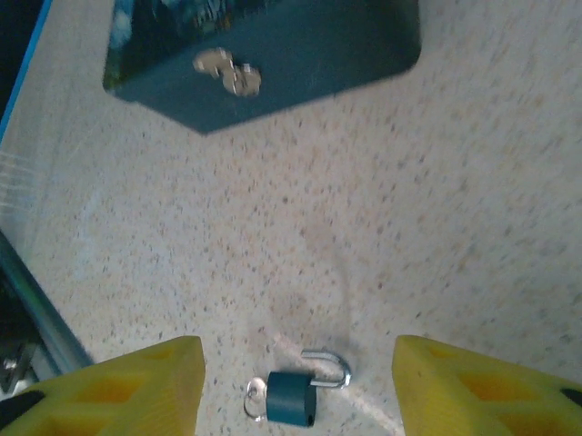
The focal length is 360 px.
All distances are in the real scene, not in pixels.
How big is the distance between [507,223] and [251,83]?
5.69 inches

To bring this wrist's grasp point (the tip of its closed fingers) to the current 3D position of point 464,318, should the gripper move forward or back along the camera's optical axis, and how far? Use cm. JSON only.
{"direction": "forward", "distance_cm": 5.7}

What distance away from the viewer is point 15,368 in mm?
357

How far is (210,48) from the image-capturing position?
0.169m

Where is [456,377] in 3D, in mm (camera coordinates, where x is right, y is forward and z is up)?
(32, 69, -31)

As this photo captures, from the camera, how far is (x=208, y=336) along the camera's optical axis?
23.0 centimetres

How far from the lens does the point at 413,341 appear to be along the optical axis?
8.4cm

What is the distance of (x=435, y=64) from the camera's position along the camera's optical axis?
0.178m

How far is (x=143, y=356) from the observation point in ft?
0.259

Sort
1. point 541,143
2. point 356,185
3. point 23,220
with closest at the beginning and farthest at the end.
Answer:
1. point 541,143
2. point 356,185
3. point 23,220

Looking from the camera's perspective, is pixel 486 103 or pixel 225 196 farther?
pixel 225 196

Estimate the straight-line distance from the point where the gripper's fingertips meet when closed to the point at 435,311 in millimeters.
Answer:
89

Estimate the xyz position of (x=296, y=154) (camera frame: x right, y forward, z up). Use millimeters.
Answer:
(3, 217, 41)

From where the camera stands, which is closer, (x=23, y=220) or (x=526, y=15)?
(x=526, y=15)

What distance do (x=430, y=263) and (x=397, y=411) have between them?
0.068m

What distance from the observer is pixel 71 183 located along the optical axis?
0.385m

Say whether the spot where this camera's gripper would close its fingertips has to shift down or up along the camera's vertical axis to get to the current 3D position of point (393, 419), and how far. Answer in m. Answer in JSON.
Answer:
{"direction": "down", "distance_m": 0.054}

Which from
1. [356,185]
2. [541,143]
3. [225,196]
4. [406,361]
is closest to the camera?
[406,361]

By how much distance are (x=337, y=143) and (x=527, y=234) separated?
10.4 cm

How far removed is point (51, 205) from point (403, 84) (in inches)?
15.81

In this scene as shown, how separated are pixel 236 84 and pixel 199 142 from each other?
9.0cm

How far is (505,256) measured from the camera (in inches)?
5.74

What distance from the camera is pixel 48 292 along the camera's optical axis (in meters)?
0.367

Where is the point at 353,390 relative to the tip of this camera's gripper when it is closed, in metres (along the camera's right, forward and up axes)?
(0.028, 0.078, -0.047)

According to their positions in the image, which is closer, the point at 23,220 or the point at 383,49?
the point at 383,49

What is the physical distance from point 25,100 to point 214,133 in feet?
1.462

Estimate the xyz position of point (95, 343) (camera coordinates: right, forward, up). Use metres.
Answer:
(-0.169, 0.301, -0.105)
